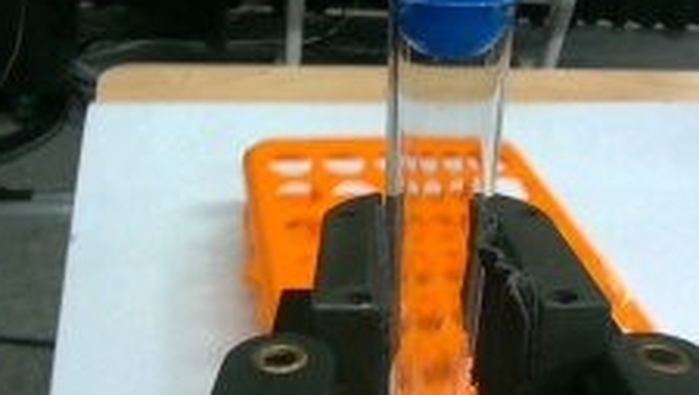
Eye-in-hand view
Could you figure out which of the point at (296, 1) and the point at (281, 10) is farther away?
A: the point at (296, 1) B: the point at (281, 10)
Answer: B
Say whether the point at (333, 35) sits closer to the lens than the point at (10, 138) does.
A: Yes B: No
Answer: B
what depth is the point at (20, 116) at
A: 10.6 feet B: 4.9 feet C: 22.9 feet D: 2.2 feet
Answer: B
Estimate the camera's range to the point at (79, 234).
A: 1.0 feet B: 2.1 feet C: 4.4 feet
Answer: A
